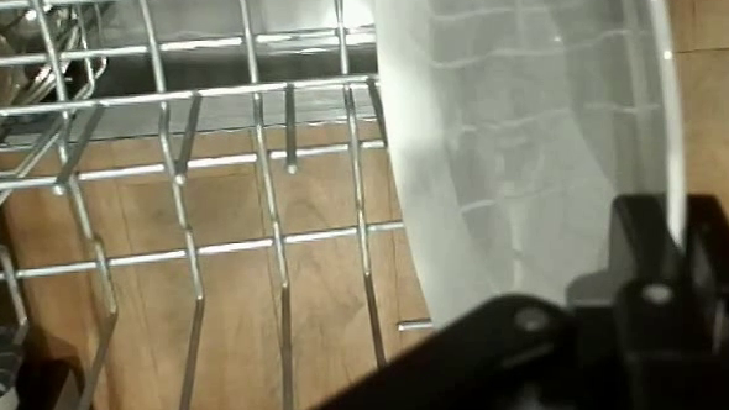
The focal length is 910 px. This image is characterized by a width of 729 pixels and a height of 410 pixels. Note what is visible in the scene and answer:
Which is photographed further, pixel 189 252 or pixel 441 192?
pixel 189 252

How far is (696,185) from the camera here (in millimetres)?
1119

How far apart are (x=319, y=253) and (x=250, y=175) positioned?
14.4 cm

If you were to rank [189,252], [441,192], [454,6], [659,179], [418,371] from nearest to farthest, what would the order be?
[418,371] → [659,179] → [454,6] → [441,192] → [189,252]

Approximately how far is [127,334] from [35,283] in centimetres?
12.2

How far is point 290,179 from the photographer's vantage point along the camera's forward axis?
109.1 centimetres

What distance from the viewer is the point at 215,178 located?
1.096 m

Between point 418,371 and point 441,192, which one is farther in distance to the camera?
point 441,192

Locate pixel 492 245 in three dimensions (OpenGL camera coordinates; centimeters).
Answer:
(3.5, -1.1, -24.5)

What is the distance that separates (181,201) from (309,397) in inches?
33.66

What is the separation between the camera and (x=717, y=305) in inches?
5.07

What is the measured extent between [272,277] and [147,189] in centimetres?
18.3

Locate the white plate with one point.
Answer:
(529, 21)

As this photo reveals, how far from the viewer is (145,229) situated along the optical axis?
1.122 metres

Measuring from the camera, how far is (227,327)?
1181 mm

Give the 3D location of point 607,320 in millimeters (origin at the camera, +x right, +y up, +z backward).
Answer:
(34, -16, -125)

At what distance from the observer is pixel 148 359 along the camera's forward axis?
3.909ft

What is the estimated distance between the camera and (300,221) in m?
1.119
